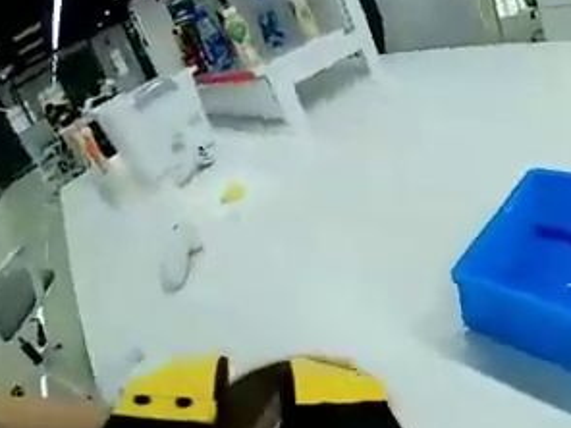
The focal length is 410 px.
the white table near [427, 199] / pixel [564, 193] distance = 0.216 meters
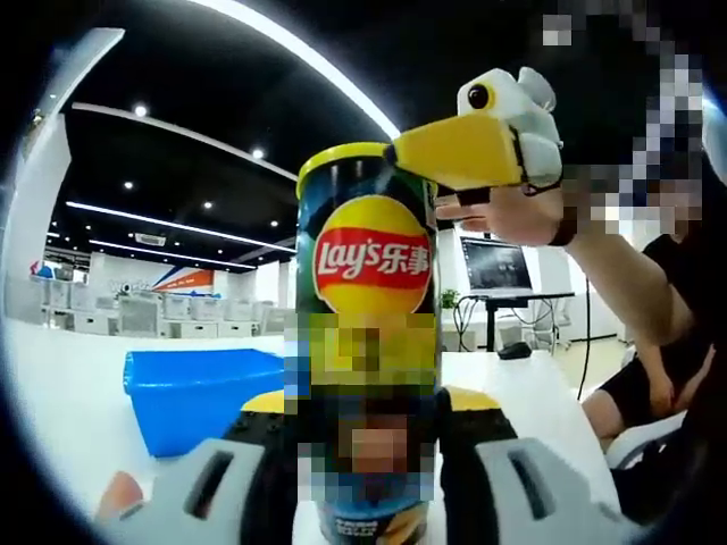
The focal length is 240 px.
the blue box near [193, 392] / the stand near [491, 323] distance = 0.930 meters
